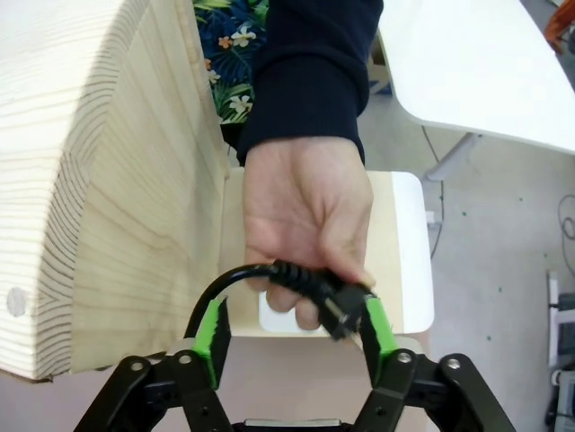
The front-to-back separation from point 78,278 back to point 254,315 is 25.8 cm.
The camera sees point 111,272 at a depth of 11.2 cm.
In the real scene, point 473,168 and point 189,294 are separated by 172.6 cm, point to point.
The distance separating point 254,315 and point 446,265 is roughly 129.5 cm.
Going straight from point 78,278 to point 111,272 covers 2.5 cm.
